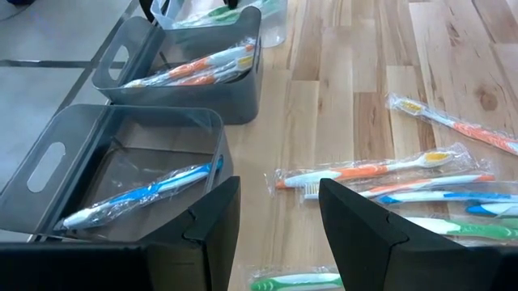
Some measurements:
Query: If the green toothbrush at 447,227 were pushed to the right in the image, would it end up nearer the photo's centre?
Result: No.
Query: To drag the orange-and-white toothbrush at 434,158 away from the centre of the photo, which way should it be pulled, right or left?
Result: Right.
